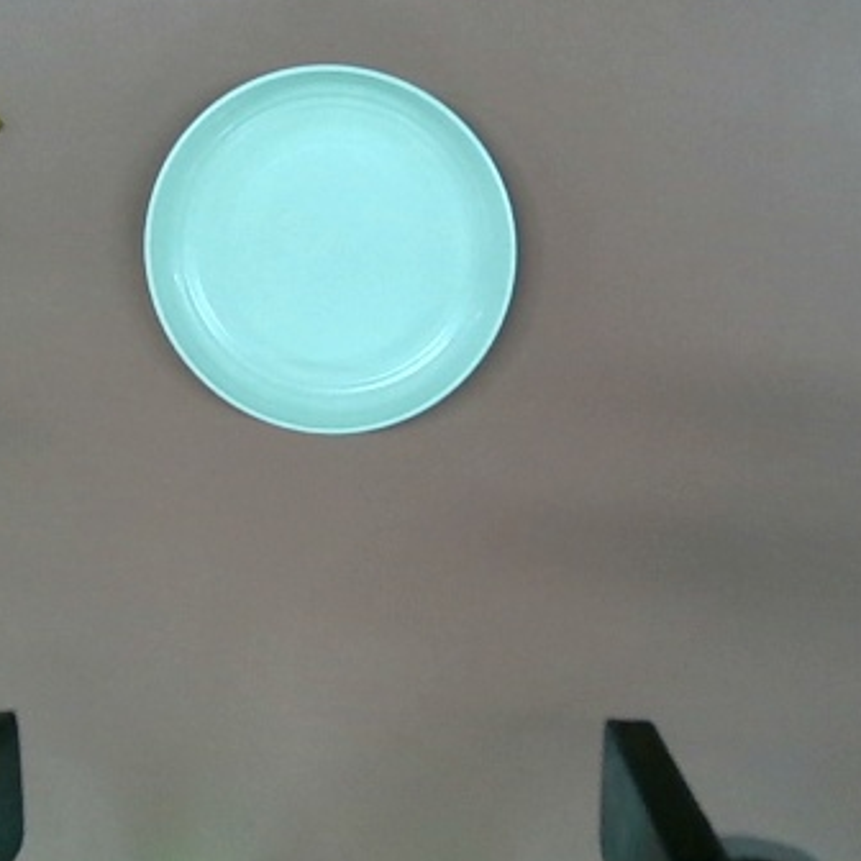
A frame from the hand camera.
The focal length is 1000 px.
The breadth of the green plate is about 201 mm.
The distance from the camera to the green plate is 551 mm.
